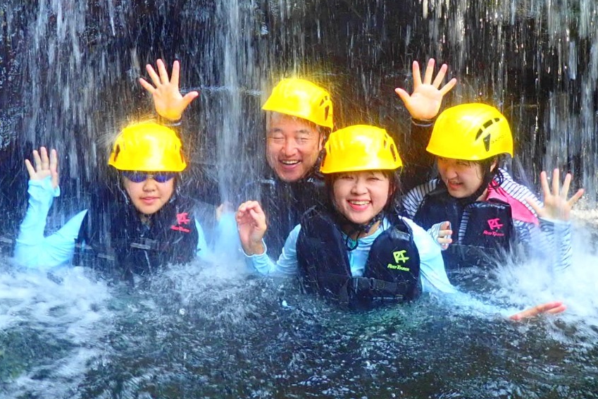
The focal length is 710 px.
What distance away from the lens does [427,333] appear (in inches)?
156

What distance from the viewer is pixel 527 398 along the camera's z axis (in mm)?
3276

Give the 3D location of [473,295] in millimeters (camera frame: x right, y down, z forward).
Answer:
(1137, 613, 4684)

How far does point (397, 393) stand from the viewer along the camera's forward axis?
11.0 feet

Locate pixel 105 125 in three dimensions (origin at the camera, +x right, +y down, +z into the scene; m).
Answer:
(-1.85, -0.71, 6.71)

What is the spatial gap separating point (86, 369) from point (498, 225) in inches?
111

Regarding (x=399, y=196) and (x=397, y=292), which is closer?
(x=397, y=292)

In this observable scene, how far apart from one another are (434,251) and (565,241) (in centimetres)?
94

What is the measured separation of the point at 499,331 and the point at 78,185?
435 cm

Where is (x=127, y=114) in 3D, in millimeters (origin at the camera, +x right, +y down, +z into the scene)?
(-1644, -819, 6749)

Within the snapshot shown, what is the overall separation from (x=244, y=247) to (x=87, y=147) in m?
2.86

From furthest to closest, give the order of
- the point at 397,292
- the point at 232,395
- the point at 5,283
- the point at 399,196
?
the point at 399,196, the point at 5,283, the point at 397,292, the point at 232,395

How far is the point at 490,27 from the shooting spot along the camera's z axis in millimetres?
6760

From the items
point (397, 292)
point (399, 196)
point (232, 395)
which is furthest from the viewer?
point (399, 196)

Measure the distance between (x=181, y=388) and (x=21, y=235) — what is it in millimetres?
2318

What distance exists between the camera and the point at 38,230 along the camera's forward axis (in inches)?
202

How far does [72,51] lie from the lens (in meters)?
6.39

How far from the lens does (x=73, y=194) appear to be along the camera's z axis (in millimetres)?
6675

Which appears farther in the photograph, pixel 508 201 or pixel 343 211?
pixel 508 201

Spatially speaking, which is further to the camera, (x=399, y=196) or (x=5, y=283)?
(x=399, y=196)

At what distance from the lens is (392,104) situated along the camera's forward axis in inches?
276

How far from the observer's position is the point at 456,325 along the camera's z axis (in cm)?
408

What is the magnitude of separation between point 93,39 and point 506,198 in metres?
3.95
